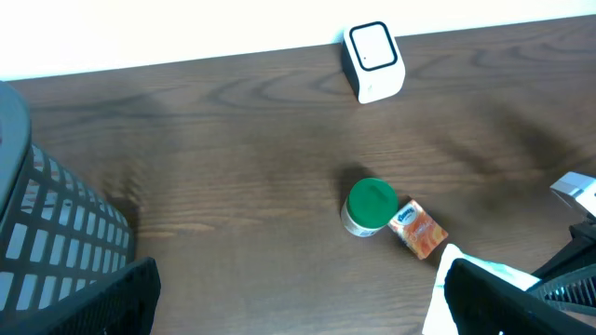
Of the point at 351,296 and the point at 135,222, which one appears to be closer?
the point at 351,296

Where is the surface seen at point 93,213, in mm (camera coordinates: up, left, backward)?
(-51, 232, -336)

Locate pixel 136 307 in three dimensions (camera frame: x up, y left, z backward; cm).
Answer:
(-4.1, 4.8, -8.7)

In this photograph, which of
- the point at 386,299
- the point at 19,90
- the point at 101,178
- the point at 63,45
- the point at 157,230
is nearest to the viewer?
the point at 386,299

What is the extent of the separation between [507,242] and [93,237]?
1.878 ft

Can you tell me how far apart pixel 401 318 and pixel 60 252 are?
41.8 centimetres

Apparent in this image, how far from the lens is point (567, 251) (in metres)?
0.292

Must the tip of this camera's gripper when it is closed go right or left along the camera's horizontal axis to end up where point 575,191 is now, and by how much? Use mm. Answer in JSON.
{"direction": "right", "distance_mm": 245}

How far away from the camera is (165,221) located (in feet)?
1.570

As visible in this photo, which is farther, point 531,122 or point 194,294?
point 531,122

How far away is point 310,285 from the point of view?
1.452 feet

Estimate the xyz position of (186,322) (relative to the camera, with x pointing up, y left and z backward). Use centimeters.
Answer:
(-21.7, 15.9, -42.1)

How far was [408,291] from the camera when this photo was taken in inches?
17.29

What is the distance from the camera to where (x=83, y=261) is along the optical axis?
311 millimetres

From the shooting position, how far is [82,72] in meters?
0.600

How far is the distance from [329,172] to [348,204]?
0.110 meters

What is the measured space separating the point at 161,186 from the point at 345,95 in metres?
0.368

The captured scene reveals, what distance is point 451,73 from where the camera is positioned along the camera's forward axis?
603 mm

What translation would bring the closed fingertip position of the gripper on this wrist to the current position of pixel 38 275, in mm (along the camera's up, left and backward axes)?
(-57, 219, -156)

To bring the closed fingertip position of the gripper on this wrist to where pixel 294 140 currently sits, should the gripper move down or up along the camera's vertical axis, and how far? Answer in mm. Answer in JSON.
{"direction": "up", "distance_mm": 83}

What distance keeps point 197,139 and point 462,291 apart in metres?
0.514

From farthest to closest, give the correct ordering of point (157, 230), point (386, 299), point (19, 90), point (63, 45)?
point (19, 90)
point (63, 45)
point (157, 230)
point (386, 299)

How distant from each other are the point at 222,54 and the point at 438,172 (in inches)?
18.70

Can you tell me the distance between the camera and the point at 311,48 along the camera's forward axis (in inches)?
24.66

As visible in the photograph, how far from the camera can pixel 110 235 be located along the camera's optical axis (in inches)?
14.59

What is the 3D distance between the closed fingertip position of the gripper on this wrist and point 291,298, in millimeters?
373

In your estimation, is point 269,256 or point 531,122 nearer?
point 269,256
